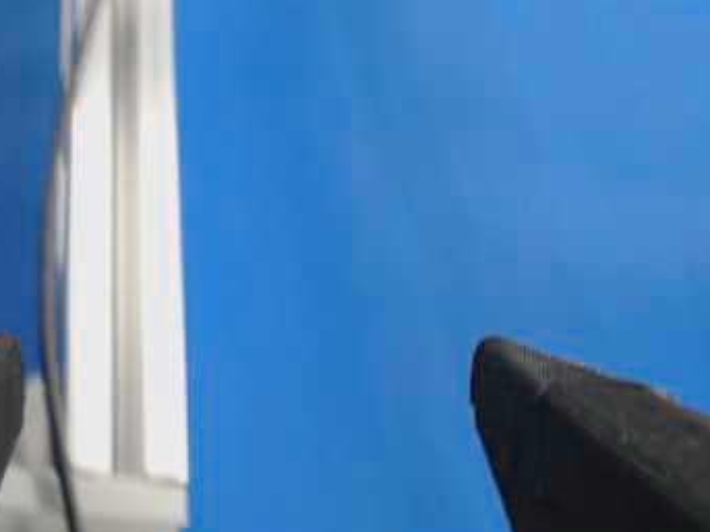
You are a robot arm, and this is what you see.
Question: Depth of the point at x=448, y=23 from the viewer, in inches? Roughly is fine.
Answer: 19

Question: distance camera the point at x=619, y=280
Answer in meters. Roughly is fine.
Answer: 0.44

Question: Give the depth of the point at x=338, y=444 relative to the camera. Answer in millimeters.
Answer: 355

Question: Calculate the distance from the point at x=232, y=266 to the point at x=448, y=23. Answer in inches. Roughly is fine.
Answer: 6

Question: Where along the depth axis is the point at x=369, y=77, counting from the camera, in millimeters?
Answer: 454

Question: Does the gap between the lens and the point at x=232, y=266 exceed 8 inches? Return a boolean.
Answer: True

